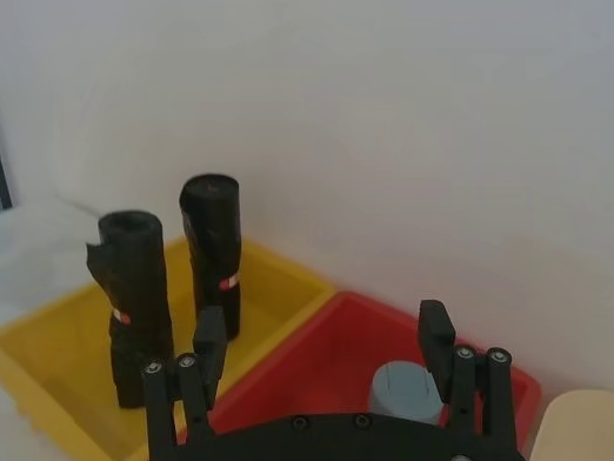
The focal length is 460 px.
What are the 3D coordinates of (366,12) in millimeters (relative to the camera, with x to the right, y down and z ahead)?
(45, -164, 342)

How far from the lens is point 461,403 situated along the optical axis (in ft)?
0.438

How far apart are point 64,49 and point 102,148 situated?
4.97 inches

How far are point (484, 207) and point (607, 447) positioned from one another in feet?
0.637

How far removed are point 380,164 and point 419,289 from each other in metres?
0.117

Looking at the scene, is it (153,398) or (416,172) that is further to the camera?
(416,172)

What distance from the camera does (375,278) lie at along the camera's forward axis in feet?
1.410

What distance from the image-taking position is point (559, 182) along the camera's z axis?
313mm

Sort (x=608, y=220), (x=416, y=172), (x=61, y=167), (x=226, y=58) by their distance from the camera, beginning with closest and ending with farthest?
(x=608, y=220) → (x=416, y=172) → (x=226, y=58) → (x=61, y=167)

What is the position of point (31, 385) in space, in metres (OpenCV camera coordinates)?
(-0.189, 0.106, 0.316)

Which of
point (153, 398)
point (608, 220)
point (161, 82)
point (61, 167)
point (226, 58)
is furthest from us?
point (61, 167)

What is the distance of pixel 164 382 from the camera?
140mm

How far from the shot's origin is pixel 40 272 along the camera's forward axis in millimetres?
525

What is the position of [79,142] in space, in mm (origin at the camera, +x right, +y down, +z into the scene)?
(-306, -118, 613)

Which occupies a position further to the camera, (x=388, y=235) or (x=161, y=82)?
(x=161, y=82)

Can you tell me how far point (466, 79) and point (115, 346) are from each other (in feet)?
1.062

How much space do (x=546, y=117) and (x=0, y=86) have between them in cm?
73.2

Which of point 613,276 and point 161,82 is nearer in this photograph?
point 613,276

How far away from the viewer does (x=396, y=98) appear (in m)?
0.358

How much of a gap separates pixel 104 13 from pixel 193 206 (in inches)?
10.97

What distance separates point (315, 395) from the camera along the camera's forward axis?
400mm

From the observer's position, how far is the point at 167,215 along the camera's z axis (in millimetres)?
567

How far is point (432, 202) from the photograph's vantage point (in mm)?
377
